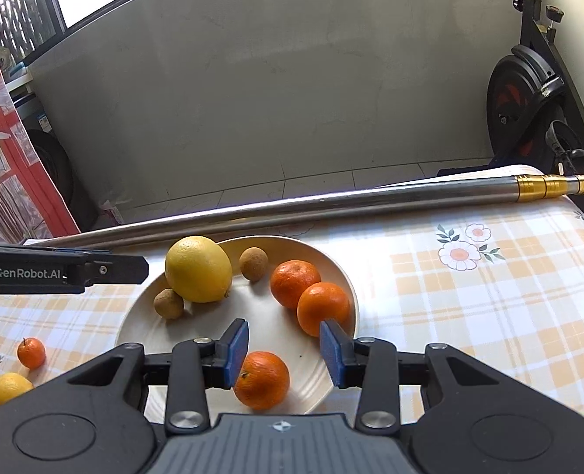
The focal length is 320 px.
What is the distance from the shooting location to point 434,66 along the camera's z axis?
1.050m

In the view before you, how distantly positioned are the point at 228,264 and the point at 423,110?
1197mm

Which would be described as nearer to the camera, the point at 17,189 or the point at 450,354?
the point at 450,354

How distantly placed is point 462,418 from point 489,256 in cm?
24.5

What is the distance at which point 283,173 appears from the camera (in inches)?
55.88

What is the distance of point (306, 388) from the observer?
19.6 centimetres

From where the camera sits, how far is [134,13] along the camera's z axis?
0.973 m

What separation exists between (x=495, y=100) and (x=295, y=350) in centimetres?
117.9

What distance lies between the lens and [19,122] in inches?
27.03

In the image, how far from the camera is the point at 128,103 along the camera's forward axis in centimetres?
123.5

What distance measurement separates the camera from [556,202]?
28.0 centimetres

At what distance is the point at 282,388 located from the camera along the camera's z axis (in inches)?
7.02

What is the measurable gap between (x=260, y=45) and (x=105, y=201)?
1112mm

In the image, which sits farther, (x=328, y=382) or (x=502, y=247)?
(x=502, y=247)

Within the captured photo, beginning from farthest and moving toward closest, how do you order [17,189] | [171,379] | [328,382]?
[17,189]
[328,382]
[171,379]

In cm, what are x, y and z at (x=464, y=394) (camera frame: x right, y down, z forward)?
(3.9, 3.5, 5.9)

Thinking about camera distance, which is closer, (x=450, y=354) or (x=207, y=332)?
(x=450, y=354)

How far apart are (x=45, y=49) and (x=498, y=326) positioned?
76.82 inches

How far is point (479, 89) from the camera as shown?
42.03 inches

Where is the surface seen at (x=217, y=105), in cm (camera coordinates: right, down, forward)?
(-30.2, -54.0, 123.8)

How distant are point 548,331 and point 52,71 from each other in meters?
1.852

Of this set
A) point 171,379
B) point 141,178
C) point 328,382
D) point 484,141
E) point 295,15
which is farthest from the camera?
point 141,178

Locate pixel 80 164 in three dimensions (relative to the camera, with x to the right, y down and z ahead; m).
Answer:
(-1.107, -0.389, 1.426)
